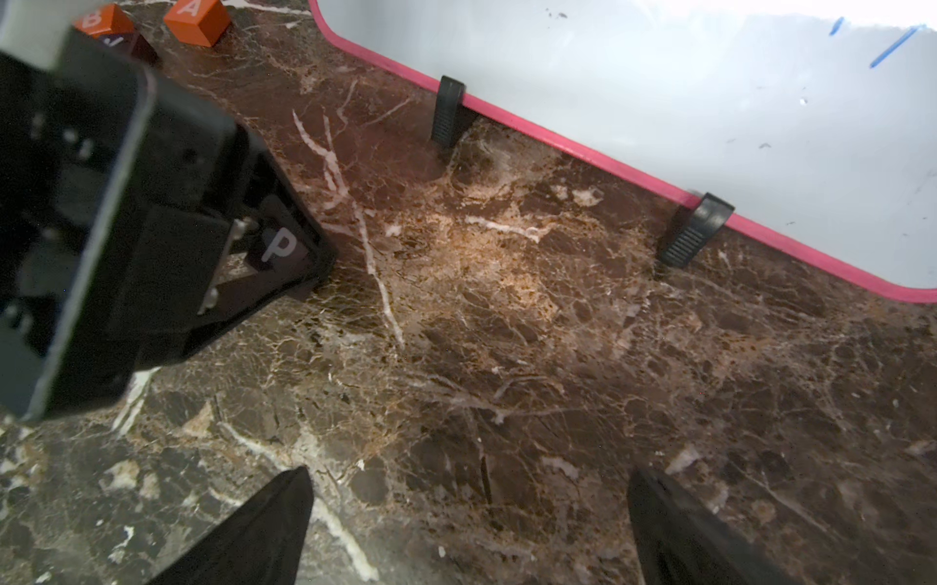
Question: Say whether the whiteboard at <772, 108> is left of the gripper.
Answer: no

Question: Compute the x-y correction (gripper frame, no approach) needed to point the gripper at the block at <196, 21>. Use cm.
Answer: Aligning the claw with the block at <196, 21> in the gripper's frame takes 19.1 centimeters to the left and 15.0 centimeters up.

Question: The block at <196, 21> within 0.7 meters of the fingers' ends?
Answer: yes

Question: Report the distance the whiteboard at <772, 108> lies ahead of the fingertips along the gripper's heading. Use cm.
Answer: In the gripper's forward direction, the gap from the tips to the whiteboard at <772, 108> measures 8.8 centimeters.

